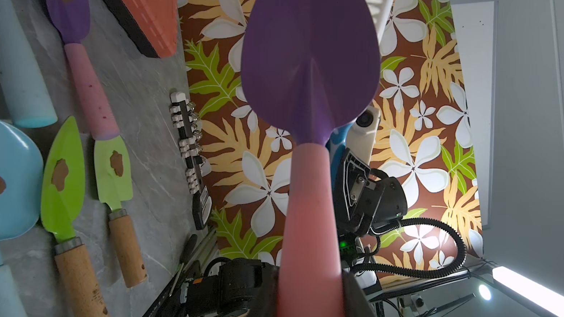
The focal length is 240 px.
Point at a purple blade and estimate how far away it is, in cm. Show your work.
Pixel: (311, 50)
Endpoints: (255, 2), (374, 96)
Span in pixels = √((374 - 255)² + (96 - 2)²) = 152 px
Real span ≈ 7.6 cm
Distance = focal length × real span / span in pixels = 240 × 7.6 / 152 = 12.0 cm
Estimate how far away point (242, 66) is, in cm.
12.3
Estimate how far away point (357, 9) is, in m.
0.123
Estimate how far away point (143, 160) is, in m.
0.403
